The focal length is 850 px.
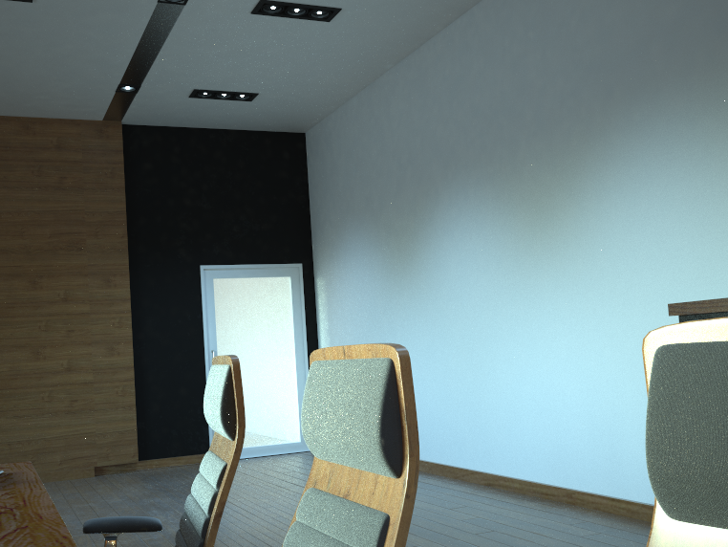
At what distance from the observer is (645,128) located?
197 inches

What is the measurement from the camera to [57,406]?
848cm

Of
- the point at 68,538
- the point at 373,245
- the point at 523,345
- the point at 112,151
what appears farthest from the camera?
the point at 112,151

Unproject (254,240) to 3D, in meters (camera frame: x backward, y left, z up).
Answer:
(-9.64, 1.25, 0.37)

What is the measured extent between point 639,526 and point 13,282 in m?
6.39

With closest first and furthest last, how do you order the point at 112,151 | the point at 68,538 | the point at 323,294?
the point at 68,538 → the point at 112,151 → the point at 323,294

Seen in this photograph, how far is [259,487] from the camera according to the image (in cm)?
719

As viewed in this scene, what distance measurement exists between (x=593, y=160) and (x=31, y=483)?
4094 millimetres

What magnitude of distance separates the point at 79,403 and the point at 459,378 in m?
4.06

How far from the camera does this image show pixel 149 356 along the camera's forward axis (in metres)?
9.01

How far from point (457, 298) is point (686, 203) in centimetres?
254

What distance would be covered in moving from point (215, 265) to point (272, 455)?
2.23 meters

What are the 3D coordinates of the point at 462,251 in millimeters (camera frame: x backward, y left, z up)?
(-6865, -798, 180)

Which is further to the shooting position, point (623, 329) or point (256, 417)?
point (256, 417)

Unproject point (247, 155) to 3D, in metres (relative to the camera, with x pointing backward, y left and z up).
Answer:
(-9.72, 1.33, 1.35)

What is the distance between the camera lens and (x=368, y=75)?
811cm

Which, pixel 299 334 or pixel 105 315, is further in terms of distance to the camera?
pixel 299 334

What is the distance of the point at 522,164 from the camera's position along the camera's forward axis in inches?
241

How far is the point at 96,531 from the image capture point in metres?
2.32

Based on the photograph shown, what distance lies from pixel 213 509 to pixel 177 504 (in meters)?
4.89

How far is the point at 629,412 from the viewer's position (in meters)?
5.14

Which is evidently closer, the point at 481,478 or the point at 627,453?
the point at 627,453

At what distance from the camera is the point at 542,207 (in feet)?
19.4
